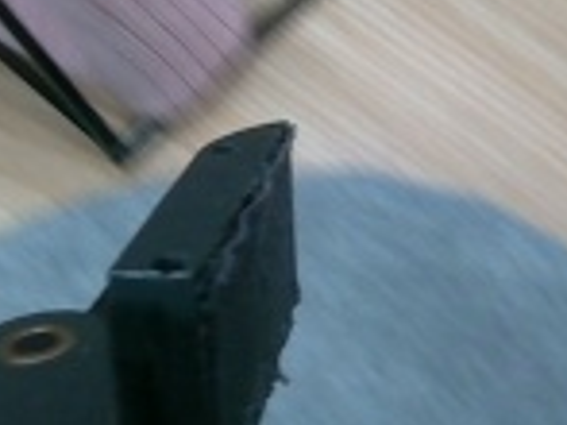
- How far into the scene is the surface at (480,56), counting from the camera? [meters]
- About 0.193 m
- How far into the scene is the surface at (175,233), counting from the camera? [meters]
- About 0.080 m
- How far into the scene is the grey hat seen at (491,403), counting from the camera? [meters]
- About 0.158 m
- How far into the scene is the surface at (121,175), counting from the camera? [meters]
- About 0.192 m
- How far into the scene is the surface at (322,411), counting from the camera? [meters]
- About 0.163 m
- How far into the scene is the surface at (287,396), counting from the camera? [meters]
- About 0.165 m
